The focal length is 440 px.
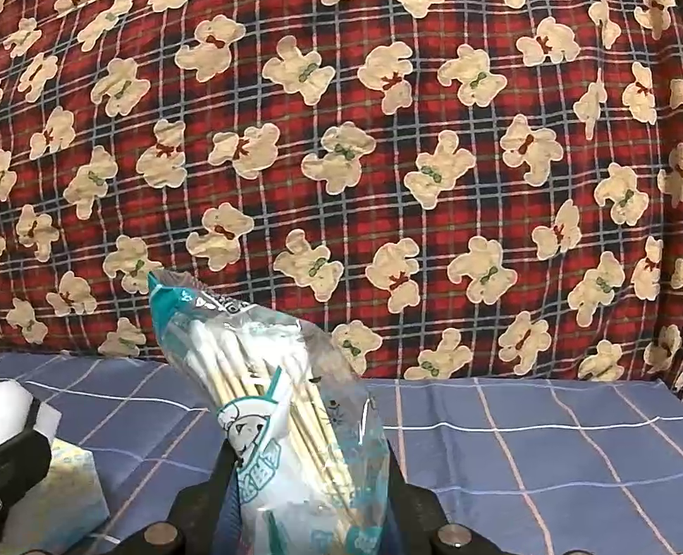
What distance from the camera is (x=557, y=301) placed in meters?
0.448

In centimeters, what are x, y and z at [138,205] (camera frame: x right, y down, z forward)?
(-22.1, -8.5, 43.9)

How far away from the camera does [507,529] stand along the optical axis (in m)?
0.224

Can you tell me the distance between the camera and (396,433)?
35.0 centimetres

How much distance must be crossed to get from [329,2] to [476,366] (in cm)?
43.0

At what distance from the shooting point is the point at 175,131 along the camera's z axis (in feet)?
1.381

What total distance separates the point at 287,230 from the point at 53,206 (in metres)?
0.290

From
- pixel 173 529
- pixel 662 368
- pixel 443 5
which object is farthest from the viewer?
pixel 662 368

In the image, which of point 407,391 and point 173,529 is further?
point 407,391

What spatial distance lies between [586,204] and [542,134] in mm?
91

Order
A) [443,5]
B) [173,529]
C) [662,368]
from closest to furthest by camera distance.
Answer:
1. [173,529]
2. [443,5]
3. [662,368]

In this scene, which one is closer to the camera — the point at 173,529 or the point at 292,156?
the point at 173,529

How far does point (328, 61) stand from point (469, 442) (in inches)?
15.38

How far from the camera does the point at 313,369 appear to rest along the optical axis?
105mm

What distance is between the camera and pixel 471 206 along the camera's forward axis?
44.0 centimetres

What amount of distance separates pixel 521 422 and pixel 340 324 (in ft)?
0.715

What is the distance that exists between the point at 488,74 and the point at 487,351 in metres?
0.306

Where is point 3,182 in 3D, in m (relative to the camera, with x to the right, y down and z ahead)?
(-0.425, -0.142, 0.423)

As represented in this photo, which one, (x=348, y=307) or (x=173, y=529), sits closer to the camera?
(x=173, y=529)

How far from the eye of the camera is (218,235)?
0.449m

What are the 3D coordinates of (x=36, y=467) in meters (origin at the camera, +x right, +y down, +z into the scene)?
(-0.102, 0.060, 0.108)

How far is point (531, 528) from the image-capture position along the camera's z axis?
0.223 metres

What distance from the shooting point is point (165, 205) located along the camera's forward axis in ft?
1.441
